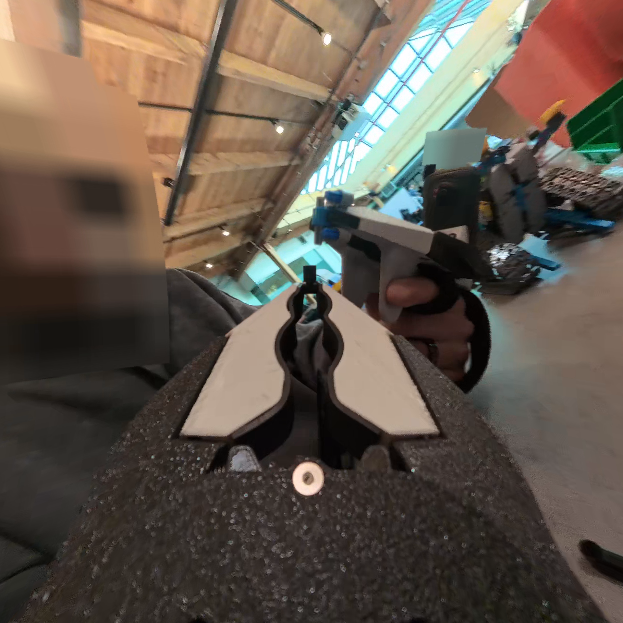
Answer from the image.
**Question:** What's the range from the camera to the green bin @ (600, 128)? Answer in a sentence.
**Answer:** The depth is 44.6 cm.

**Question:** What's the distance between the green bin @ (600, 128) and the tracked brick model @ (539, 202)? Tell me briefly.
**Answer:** ~30.2 cm

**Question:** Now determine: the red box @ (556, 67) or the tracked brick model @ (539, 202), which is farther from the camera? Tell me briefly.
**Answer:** the red box

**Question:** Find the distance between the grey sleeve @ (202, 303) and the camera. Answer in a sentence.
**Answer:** Its depth is about 36.1 cm.

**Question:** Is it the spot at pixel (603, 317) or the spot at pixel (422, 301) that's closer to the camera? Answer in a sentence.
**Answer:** The spot at pixel (422, 301) is in front.

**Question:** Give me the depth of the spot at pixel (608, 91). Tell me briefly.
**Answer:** Approximately 42.5 cm.

